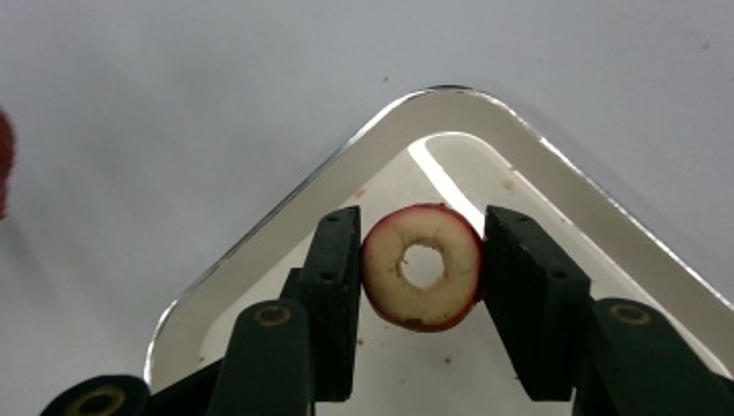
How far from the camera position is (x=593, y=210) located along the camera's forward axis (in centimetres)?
12.9

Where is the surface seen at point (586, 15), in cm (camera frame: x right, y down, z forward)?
(8.0, -7.0, 15.6)

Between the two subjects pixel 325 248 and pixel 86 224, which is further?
pixel 86 224

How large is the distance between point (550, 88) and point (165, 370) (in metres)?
0.163

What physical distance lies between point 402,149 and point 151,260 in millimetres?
108

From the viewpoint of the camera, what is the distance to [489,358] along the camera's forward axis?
0.136 m

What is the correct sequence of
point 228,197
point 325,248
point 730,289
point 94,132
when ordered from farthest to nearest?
point 94,132 → point 228,197 → point 730,289 → point 325,248

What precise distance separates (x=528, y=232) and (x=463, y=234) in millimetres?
13

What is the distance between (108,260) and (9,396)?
0.212 feet

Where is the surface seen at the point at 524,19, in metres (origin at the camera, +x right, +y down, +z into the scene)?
(0.058, -0.070, 0.161)

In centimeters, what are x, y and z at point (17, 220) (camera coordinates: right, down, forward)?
(-15.2, 0.5, 19.7)

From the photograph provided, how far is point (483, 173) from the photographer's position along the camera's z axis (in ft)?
0.491

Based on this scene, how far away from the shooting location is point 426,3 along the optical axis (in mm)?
173

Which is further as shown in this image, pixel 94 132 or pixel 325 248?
pixel 94 132

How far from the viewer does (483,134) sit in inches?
5.87

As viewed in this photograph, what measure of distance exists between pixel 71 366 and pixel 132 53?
5.30 inches

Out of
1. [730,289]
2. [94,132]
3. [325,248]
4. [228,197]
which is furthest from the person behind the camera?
[94,132]

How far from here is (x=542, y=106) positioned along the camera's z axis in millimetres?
152

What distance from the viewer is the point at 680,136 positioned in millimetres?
139

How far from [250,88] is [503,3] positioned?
0.105m

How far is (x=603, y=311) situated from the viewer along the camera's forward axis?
0.214 feet

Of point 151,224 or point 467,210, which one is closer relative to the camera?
point 467,210

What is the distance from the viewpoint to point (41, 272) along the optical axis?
0.616 ft
